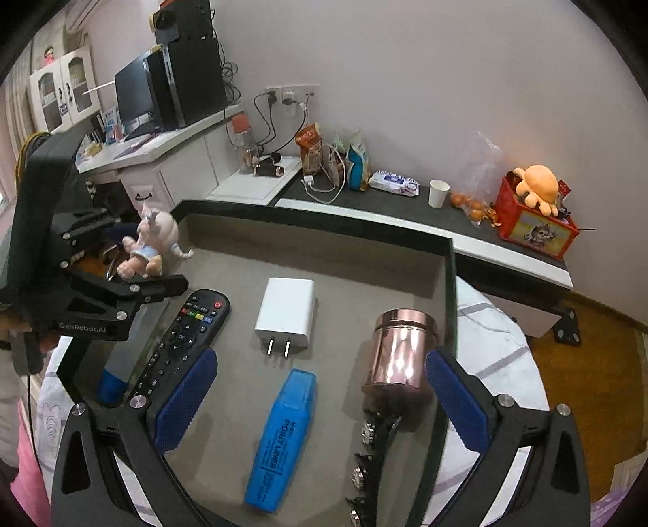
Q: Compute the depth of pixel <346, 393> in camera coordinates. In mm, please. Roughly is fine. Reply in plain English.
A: Somewhere near 162mm.
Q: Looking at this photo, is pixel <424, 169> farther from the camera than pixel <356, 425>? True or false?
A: True.
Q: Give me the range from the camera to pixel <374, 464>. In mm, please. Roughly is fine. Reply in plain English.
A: About 118mm from the camera.
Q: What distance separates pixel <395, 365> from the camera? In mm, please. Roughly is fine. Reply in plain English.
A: Approximately 132mm.
